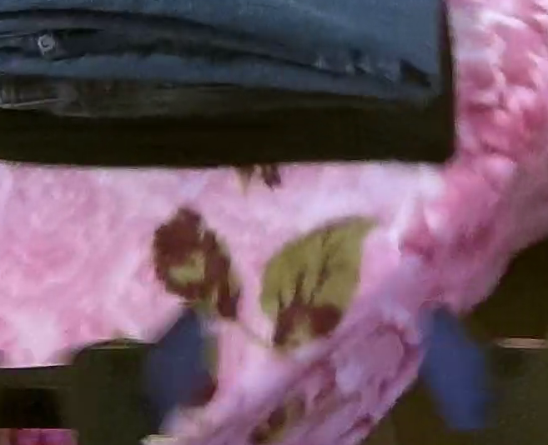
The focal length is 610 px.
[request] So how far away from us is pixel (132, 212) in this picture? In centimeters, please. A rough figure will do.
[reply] 35 cm
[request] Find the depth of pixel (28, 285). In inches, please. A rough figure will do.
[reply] 13 in
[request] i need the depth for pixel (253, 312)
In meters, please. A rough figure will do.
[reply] 0.32 m
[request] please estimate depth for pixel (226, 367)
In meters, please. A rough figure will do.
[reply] 0.32 m
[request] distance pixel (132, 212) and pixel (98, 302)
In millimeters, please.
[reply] 55 mm
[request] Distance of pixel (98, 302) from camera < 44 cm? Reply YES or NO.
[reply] YES
